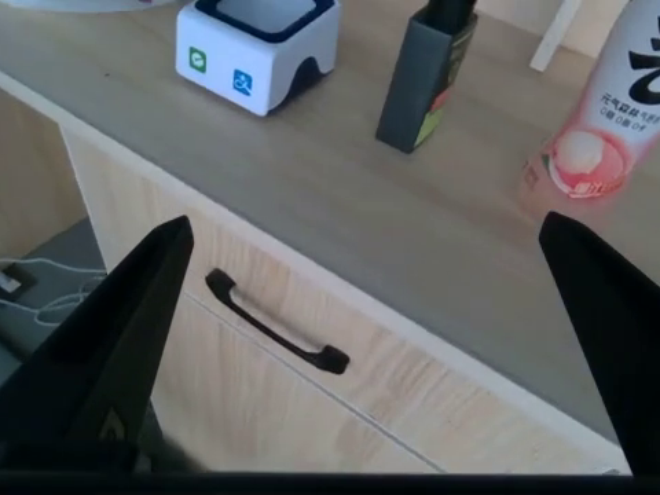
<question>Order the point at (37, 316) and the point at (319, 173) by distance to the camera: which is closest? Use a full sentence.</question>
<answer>In the depth comparison of the point at (37, 316) and the point at (319, 173), the closer one is the point at (319, 173).</answer>
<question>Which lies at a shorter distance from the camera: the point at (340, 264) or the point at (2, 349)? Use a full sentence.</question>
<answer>Between the point at (340, 264) and the point at (2, 349), the one that comes first in depth is the point at (340, 264).</answer>
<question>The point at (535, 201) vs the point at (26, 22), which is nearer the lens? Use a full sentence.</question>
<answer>Between the point at (26, 22) and the point at (535, 201), the nearer to the camera turns out to be the point at (535, 201).</answer>
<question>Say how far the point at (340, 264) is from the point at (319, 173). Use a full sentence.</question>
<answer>The direct distance between the point at (340, 264) and the point at (319, 173) works out to 8.4 centimeters.</answer>
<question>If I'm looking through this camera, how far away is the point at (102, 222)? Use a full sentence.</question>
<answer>Along the camera's viewing axis, the point at (102, 222) is 42.2 centimeters out.</answer>
